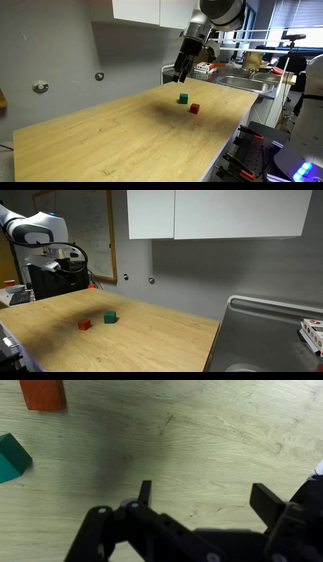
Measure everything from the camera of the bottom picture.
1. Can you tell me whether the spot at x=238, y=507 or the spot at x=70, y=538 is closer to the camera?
spot at x=70, y=538
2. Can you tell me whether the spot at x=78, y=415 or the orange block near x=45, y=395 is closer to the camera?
orange block near x=45, y=395
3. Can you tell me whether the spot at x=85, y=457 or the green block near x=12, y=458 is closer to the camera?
green block near x=12, y=458
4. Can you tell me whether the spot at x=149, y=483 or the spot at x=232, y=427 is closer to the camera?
spot at x=149, y=483
